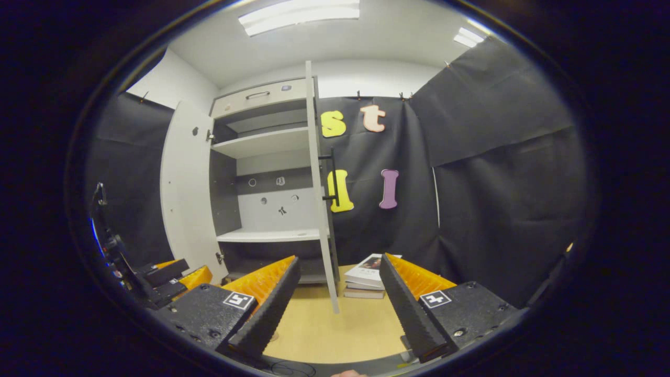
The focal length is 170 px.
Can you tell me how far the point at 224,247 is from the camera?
23.87 inches

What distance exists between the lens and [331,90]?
3.888 ft

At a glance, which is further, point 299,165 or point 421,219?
point 421,219

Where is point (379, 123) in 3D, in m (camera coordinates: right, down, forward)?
(0.324, -0.572, 1.105)

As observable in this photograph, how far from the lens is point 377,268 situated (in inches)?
27.47

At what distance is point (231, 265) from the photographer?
622 mm

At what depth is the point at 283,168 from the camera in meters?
0.837

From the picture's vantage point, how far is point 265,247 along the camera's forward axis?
884 millimetres

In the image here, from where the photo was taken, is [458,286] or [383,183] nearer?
[458,286]

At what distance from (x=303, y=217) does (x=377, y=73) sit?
171.0cm

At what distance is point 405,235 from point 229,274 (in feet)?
3.698

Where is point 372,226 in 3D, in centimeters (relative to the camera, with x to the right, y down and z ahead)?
(25.2, 26.3, 108.8)

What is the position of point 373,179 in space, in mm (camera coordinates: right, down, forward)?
(253, -99, 1079)

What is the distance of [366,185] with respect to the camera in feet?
3.532

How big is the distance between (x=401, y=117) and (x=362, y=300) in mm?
1360

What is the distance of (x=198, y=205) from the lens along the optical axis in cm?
47.2

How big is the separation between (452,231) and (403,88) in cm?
145.5

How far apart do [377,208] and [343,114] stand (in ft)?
2.668

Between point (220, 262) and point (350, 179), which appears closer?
point (220, 262)

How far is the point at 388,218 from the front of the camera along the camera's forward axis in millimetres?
1090

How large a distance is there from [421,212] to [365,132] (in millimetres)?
759

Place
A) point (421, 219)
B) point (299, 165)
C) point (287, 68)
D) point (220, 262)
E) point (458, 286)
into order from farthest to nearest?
1. point (287, 68)
2. point (421, 219)
3. point (299, 165)
4. point (220, 262)
5. point (458, 286)

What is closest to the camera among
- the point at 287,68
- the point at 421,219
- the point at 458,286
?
the point at 458,286
